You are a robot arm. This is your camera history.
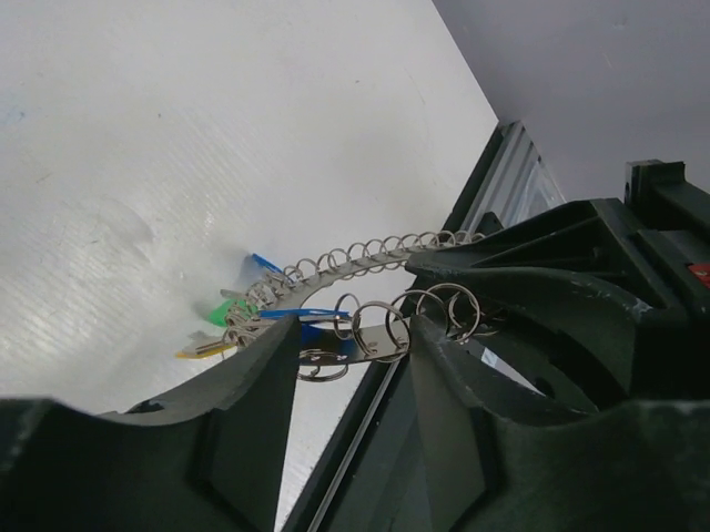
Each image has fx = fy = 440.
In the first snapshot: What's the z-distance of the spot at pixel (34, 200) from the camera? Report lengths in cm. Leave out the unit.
24.0

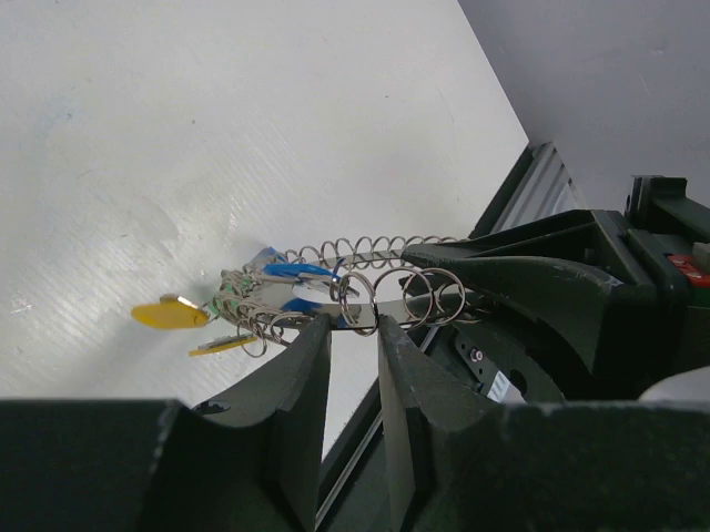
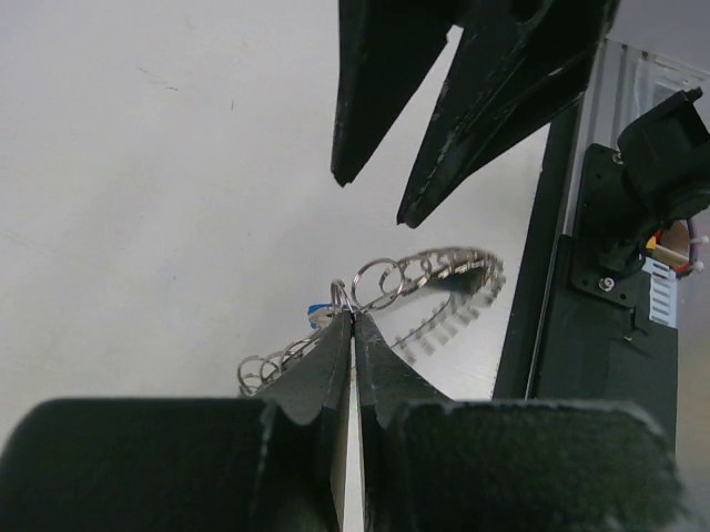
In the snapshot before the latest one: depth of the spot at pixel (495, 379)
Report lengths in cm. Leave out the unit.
49.6

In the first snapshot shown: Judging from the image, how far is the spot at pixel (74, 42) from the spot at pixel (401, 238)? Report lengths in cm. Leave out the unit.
30.1

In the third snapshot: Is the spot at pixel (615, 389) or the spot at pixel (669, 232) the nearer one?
spot at pixel (615, 389)

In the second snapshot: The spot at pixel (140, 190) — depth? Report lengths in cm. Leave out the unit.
28.4

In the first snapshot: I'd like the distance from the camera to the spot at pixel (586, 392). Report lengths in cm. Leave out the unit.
12.9

